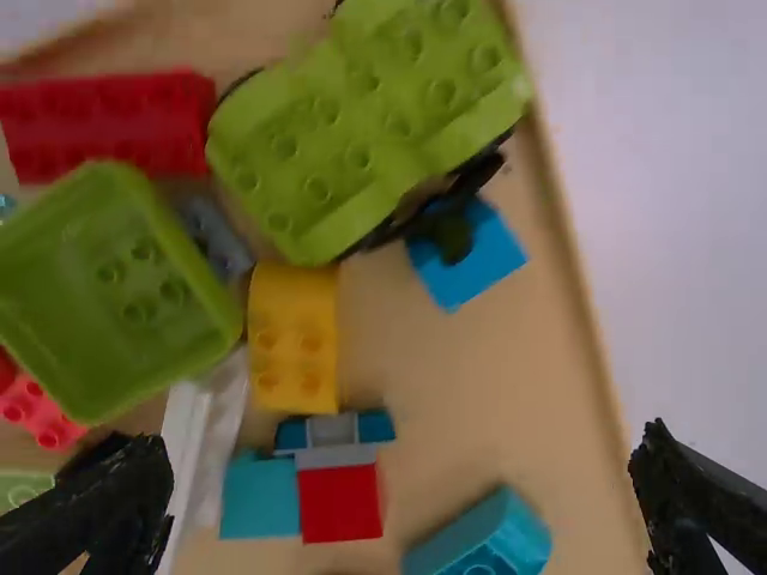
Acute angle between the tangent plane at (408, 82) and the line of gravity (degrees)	85°
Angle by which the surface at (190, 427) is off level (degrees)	3°
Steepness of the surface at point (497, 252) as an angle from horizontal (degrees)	1°
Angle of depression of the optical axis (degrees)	72°
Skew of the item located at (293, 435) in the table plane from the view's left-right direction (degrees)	7°
